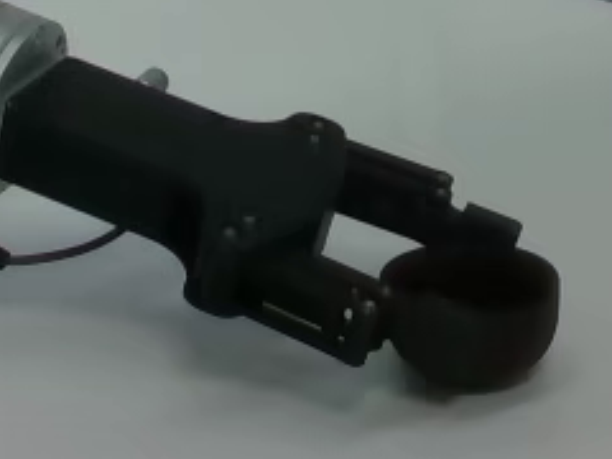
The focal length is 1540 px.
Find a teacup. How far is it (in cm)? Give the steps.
Position in the image: (473, 322)
Edge pixels: (386, 320), (557, 320)
Size in the image = 557 − 386 = 171 px
Physical size ≈ 5.0 cm
Depth = focal length × physical size ÷ size in the image = 1540 × 5.0 ÷ 171 = 45.0 cm
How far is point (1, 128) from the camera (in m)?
0.455
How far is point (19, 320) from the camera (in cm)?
49.7
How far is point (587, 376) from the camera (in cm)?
45.1
